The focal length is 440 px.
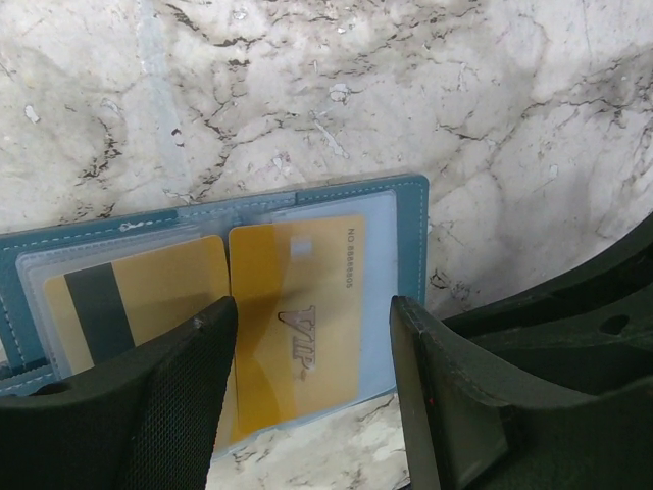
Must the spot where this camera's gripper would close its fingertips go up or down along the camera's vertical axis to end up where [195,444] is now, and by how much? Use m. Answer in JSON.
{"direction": "down", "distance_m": 0.025}

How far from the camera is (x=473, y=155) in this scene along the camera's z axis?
0.661 ft

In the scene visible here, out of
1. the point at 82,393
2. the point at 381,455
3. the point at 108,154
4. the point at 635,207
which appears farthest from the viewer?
the point at 635,207

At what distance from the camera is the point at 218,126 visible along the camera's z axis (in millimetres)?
151

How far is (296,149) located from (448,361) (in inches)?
4.06

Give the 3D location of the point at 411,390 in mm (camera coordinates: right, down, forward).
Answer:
(22, 37, 112)

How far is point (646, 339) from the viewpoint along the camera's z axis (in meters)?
0.138

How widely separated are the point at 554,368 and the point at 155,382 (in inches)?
5.74

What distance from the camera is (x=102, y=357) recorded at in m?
0.143

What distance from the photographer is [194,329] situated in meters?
0.109

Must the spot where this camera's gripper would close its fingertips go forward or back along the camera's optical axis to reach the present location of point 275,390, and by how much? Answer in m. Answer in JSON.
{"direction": "forward", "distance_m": 0.027}

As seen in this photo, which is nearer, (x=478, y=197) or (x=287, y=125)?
(x=287, y=125)

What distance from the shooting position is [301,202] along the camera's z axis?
167mm

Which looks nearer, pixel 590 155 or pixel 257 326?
pixel 257 326

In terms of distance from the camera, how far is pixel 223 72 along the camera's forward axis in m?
0.147

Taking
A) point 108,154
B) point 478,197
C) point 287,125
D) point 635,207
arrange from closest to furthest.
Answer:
1. point 108,154
2. point 287,125
3. point 478,197
4. point 635,207

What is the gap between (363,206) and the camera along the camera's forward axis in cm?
17.5

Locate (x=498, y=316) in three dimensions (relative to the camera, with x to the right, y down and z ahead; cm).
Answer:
(7.5, 3.2, 19.2)

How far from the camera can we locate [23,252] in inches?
5.22

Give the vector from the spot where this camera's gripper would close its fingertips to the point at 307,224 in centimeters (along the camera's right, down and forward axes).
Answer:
(-0.3, -2.8, 1.5)

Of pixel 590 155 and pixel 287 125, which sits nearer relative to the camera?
pixel 287 125

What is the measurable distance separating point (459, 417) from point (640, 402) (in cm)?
4.0

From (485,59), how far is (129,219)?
0.157 metres

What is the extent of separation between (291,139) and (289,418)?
113 millimetres

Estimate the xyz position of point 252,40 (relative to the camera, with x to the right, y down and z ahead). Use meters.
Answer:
(-0.025, -0.068, 0.148)

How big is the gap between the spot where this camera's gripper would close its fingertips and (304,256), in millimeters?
24

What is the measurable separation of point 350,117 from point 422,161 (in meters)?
0.040
